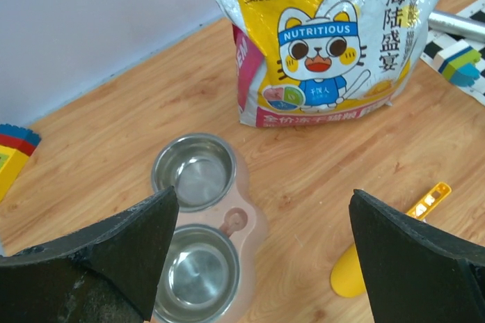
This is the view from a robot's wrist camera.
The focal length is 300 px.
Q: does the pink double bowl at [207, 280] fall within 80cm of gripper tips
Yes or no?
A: Yes.
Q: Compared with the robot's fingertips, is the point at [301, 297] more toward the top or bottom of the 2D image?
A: Bottom.
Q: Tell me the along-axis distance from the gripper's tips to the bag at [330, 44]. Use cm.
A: 27
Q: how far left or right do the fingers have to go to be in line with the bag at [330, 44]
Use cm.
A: 8 to the right
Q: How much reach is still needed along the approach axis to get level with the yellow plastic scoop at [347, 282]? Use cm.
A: 5
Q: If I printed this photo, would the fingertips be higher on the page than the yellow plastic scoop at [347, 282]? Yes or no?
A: Yes.
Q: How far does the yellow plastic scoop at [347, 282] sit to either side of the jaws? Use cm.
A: 12 to the right
